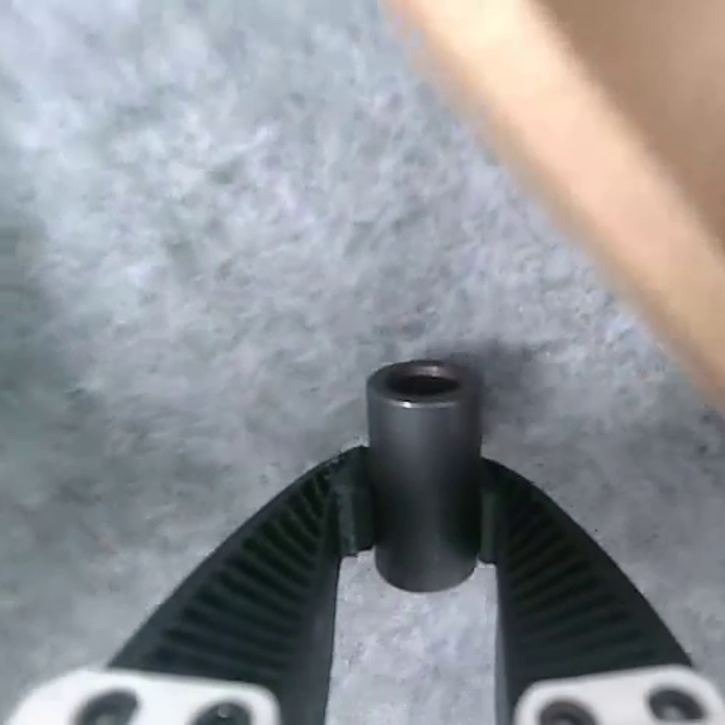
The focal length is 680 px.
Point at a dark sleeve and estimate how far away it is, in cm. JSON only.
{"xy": [425, 429], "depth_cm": 10.3}
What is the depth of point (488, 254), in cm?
11.9
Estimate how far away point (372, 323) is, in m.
0.123
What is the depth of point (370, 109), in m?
0.109
